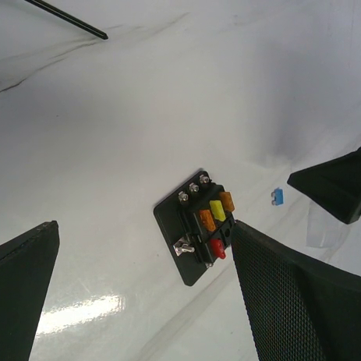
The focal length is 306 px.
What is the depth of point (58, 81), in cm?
19.7
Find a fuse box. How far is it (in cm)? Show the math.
Pixel: (195, 234)
Endpoints: (170, 193), (223, 258)
Apparent span = sqrt((223 - 170)^2 + (258 - 193)^2) = 84 px
Real span ≈ 7.4 cm
Distance from the camera = focal length * real span / apparent span = 306 * 7.4 / 84 = 27.0 cm
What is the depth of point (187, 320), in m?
0.28
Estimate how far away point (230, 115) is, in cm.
31.0
